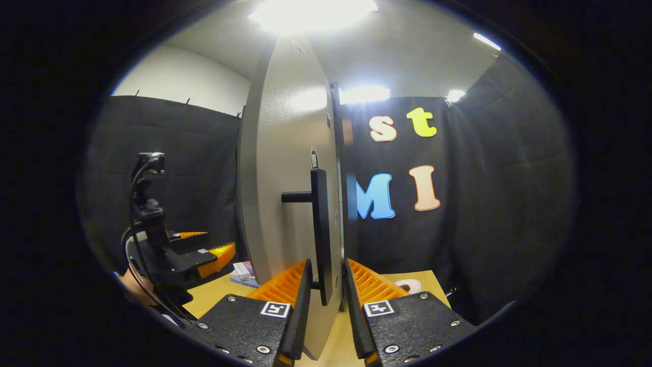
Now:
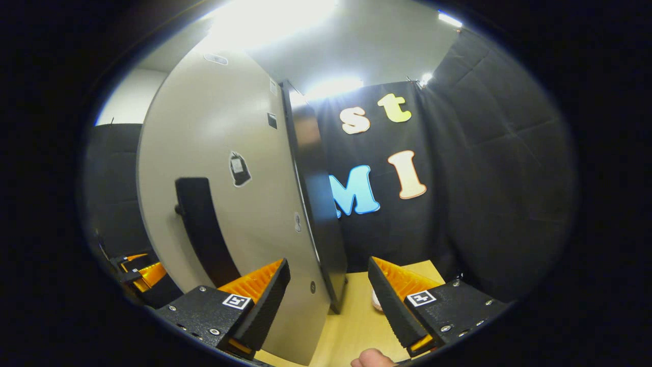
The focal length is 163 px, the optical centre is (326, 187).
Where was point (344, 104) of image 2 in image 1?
[374, 111]
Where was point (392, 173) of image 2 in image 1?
[411, 184]
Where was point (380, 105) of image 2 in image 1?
[408, 118]
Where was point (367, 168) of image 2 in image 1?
[388, 176]
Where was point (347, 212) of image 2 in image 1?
[363, 215]
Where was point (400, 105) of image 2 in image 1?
[428, 120]
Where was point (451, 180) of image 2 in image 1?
[464, 198]
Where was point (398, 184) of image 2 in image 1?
[415, 196]
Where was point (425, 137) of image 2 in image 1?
[446, 155]
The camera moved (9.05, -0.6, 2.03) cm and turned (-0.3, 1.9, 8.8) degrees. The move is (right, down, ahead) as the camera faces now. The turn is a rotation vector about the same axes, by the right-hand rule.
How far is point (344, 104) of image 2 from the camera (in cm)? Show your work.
Same point in image 1: (374, 111)
Lens distortion: too large to triangulate
Depth by eye: about 100.4 cm
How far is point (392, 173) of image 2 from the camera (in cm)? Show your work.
Same point in image 1: (411, 184)
Lens distortion: too large to triangulate
Depth by eye: about 84.9 cm
